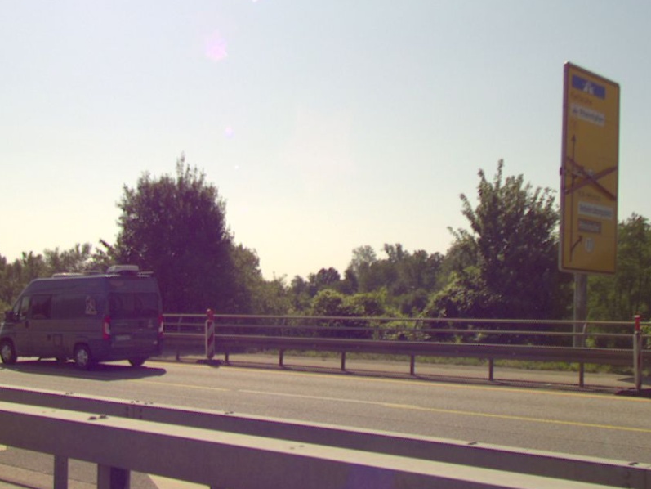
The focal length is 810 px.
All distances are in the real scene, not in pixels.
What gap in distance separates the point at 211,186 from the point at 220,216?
5.55 ft

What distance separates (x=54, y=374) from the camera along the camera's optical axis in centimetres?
2022

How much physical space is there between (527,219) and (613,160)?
15.1ft

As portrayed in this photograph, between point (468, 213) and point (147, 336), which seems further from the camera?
point (468, 213)

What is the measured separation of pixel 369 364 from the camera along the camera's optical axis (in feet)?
75.5

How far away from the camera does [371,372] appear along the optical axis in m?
20.5

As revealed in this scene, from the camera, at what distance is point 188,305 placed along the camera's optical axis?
68.6ft

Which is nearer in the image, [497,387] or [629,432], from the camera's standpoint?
[629,432]

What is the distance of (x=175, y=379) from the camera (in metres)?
19.2

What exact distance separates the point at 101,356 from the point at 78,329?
0.97 m

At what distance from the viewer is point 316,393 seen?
53.2 feet

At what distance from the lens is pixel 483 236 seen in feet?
90.3

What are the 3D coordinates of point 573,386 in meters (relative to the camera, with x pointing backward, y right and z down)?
(-17.58, 5.16, 2.91)

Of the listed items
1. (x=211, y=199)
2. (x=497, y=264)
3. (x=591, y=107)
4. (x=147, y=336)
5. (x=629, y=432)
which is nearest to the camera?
(x=629, y=432)

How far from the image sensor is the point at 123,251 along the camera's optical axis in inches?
1253

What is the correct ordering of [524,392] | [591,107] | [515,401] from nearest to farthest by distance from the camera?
[515,401]
[524,392]
[591,107]

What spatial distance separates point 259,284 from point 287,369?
10301 mm

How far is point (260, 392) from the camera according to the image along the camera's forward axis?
1641cm

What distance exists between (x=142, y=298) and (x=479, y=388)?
823 centimetres

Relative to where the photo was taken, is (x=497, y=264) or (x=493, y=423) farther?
(x=497, y=264)

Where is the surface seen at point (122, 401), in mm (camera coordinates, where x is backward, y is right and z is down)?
(-14849, -3812, 2853)

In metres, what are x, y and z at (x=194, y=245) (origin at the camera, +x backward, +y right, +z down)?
(-30.30, -4.95, 0.05)

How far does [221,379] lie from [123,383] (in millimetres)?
2325
